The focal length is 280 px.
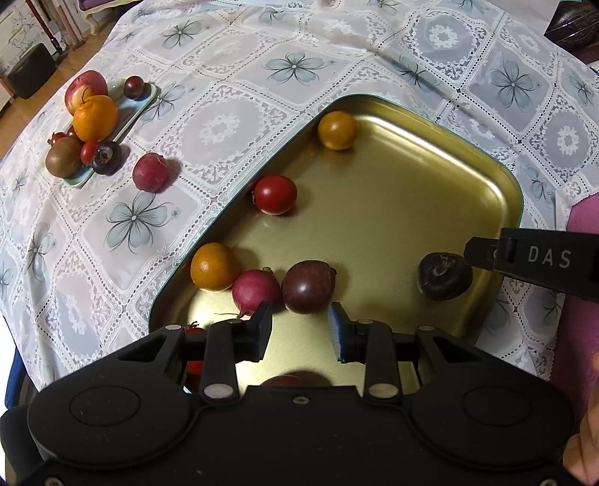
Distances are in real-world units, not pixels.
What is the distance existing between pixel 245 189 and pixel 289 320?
0.110 m

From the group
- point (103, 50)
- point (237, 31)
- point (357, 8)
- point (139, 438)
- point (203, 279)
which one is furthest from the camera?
point (103, 50)

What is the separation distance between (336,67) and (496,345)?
370 millimetres

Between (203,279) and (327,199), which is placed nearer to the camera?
(203,279)

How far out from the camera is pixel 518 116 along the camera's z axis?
29.1cm

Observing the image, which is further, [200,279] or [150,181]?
[150,181]

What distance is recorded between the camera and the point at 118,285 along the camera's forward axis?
0.709 feet

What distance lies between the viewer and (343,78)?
30.3 cm

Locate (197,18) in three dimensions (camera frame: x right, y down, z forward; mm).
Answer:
(-184, -392, 340)

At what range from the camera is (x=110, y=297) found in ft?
0.695

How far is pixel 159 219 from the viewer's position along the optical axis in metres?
0.250

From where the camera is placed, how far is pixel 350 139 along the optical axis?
9.75 inches

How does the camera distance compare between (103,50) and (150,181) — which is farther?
(103,50)

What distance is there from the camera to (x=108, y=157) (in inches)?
10.62

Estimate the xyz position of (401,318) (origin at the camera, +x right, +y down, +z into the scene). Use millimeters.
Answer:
(78, 59, 207)

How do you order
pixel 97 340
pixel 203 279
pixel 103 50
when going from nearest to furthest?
pixel 203 279, pixel 97 340, pixel 103 50

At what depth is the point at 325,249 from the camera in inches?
9.11

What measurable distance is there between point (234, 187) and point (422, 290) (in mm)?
185

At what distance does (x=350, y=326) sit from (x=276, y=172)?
0.167m

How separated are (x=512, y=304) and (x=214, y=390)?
31.0cm

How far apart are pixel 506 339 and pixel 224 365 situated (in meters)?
0.260

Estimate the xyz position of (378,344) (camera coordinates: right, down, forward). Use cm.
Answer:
(2.5, 3.3, 8.5)

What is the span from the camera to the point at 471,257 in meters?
0.150
